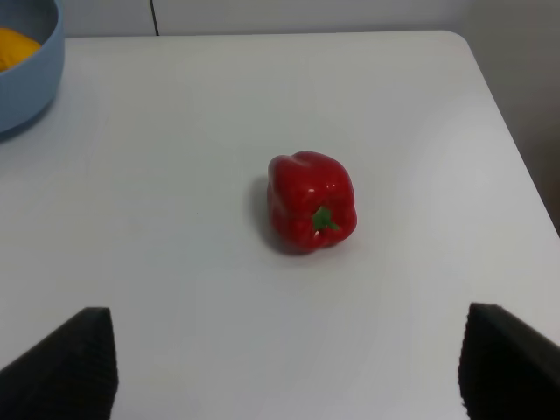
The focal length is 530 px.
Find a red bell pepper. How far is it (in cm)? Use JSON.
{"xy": [312, 199], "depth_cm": 43.1}
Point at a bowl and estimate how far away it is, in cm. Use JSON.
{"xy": [31, 83], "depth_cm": 49.3}
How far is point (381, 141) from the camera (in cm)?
55.7
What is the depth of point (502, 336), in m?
0.102
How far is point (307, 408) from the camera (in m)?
0.378
